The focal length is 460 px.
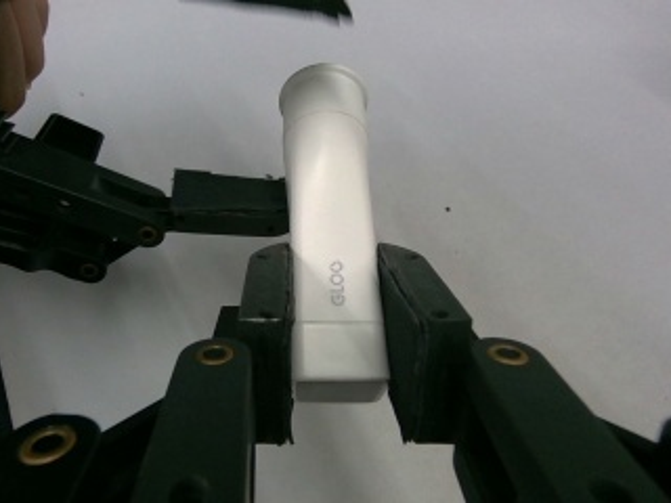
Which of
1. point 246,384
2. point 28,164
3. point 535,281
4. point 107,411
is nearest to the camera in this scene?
point 246,384

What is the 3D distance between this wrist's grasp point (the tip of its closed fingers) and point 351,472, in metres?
0.08

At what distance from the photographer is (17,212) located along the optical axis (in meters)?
0.12

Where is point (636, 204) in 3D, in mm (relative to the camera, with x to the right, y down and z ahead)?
(125, -20, 202)

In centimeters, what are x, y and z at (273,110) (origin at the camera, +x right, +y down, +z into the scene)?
(-3.2, -7.2, 23.0)

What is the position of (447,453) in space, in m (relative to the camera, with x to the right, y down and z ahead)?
(0.037, 0.067, 0.154)

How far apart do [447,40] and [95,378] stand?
0.785ft

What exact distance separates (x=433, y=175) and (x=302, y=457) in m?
0.13

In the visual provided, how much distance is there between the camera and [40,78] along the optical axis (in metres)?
0.24

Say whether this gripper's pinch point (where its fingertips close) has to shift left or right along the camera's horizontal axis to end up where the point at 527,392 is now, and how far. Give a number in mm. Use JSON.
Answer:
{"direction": "right", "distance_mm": 26}

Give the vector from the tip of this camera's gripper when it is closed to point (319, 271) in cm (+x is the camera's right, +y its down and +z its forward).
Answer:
(-0.1, -0.3, -3.0)

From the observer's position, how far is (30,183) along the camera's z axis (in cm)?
11.0

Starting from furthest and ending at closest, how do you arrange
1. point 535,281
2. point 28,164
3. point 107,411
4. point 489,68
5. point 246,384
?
point 489,68, point 535,281, point 107,411, point 28,164, point 246,384

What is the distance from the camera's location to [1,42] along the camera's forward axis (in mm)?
113

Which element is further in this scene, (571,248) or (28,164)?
(571,248)

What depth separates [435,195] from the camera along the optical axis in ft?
0.67

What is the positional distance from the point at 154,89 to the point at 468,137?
0.541 ft

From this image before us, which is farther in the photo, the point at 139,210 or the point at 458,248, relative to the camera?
the point at 458,248

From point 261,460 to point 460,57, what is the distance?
0.22m

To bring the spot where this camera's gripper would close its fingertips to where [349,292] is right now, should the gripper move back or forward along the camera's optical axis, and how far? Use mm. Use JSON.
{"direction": "back", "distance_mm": 31}

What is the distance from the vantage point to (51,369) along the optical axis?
165 mm

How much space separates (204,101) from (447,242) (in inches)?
5.62

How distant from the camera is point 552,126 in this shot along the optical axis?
0.22m

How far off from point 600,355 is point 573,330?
0.01 meters

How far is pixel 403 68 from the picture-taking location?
0.24m

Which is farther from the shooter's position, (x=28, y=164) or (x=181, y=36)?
(x=181, y=36)

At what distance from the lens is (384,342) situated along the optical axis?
8.2cm
